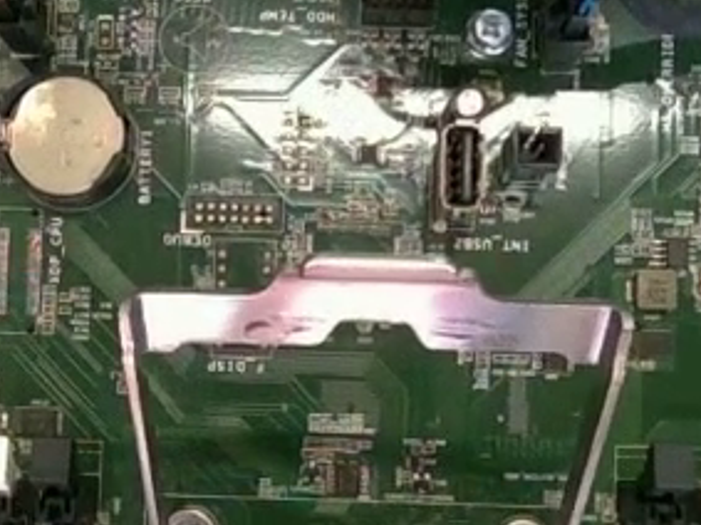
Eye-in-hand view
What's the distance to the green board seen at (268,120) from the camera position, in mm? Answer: 172
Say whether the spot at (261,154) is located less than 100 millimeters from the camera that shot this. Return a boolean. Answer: False
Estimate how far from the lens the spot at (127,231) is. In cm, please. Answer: 16.8
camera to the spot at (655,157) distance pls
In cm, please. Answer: 17.4
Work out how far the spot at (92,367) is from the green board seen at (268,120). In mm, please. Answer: 52
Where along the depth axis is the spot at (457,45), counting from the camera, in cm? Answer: 17.6
